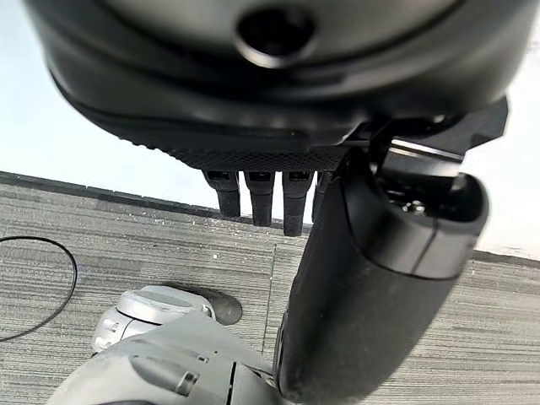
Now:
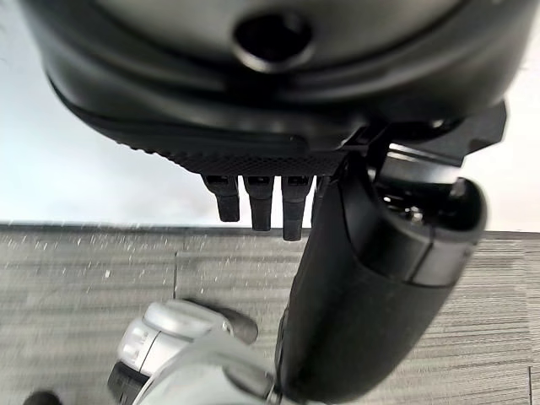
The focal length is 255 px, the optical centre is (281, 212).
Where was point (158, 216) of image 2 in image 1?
hidden
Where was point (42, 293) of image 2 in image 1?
[153, 268]
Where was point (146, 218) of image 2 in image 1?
hidden
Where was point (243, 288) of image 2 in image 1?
hidden
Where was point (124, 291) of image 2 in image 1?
[226, 277]
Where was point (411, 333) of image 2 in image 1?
on the gripper
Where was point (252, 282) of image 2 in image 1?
hidden
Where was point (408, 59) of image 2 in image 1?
on the gripper
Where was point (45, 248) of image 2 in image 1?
[162, 227]
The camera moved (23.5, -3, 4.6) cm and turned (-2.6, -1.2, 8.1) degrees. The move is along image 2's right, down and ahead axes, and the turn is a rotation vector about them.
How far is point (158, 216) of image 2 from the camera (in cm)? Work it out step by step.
Match in image 1: hidden, so can't triangulate
Depth by eye ≈ 53.5 cm
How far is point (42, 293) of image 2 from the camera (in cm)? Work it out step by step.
Match in image 1: (153, 268)
Lens distortion: small
Corrected for the turn = (153, 268) rotated by (2.6, 1.2, -8.1) degrees = (169, 272)
Disparity in x = 169 - 42 = 127 px
Pixels from centre = 169 - 281 = -112 px
Depth = (focal length · move right - pixels from centre · move ahead) / disparity = (255 · 23.5 - (-112) · 4.6) / 127 = (5992.5 - (-515.2)) / 127 = 6507.7 / 127 = 51.2 cm
